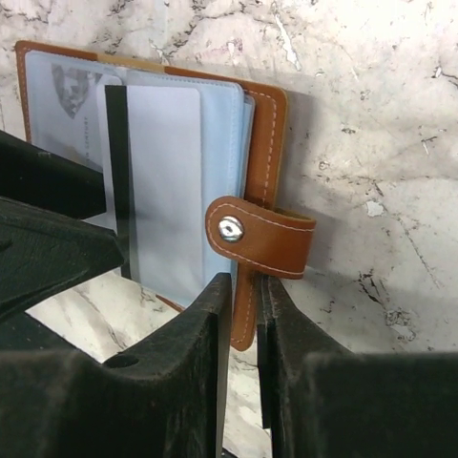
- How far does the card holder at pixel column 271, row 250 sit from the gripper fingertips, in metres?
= 0.018
